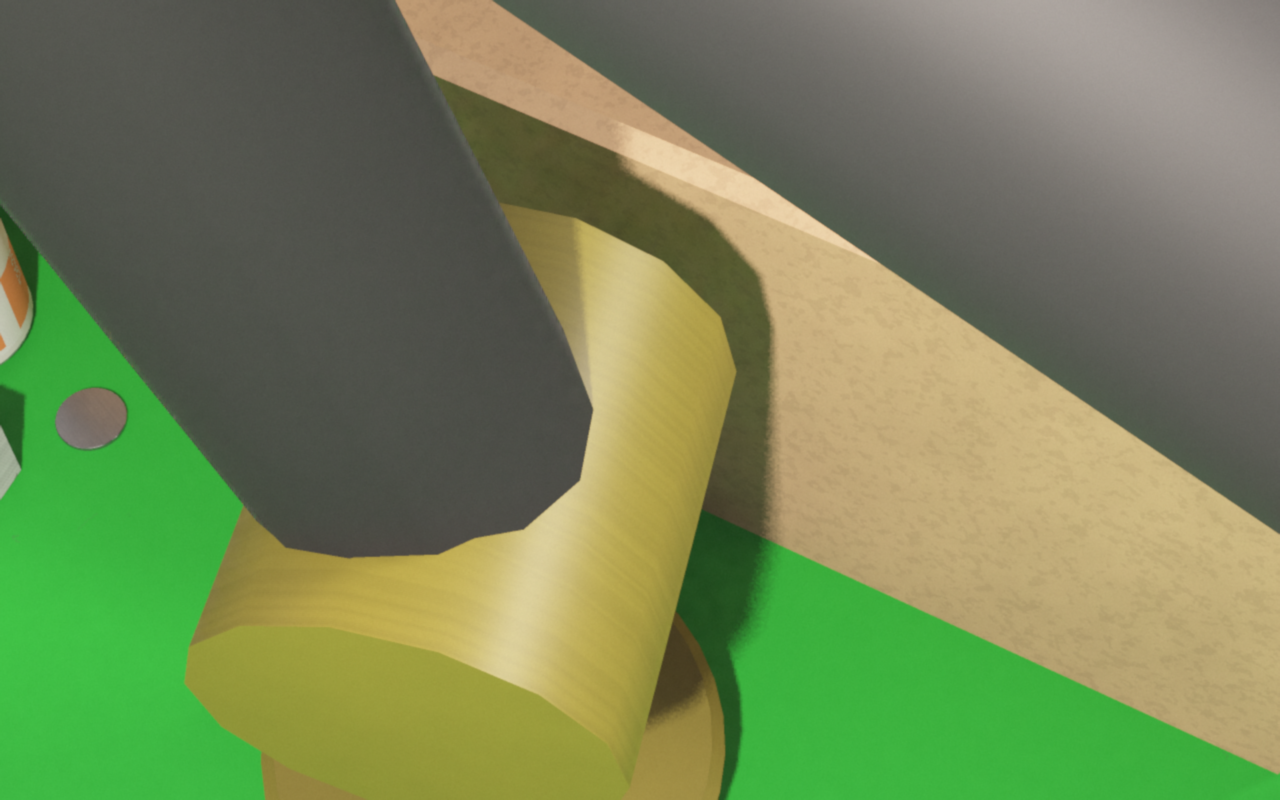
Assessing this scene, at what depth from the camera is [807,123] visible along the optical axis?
0.20 meters

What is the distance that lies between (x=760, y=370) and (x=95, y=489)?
23.4 cm

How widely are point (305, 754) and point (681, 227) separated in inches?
6.85

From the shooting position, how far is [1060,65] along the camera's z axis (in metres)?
0.19

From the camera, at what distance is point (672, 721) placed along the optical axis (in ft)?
2.02

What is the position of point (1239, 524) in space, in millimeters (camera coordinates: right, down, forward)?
(158, 33, 552)

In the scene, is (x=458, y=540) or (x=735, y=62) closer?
(x=735, y=62)

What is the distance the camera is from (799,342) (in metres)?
0.58

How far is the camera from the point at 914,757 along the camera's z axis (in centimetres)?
64.8

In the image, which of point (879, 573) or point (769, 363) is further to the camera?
point (879, 573)

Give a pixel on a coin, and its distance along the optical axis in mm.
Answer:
(91, 419), 701 mm

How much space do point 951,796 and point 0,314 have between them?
1.134 feet

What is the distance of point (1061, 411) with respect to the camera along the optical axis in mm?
550

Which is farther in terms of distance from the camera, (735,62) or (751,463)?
(751,463)

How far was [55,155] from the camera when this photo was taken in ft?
1.09

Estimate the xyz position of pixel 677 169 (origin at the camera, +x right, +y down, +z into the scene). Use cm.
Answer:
(1.0, -6.1, 55.0)

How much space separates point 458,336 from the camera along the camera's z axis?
0.40m

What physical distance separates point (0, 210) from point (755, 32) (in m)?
0.60
